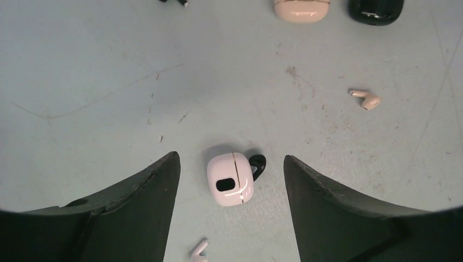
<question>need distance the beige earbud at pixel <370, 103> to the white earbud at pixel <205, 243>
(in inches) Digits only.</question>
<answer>9.2</answer>
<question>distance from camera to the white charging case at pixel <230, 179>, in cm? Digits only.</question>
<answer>22.9</answer>
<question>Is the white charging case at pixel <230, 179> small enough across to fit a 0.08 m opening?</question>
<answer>yes</answer>
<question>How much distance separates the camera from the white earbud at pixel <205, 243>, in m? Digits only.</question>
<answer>0.257</answer>
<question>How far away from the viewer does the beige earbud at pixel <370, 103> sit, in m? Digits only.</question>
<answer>0.248</answer>
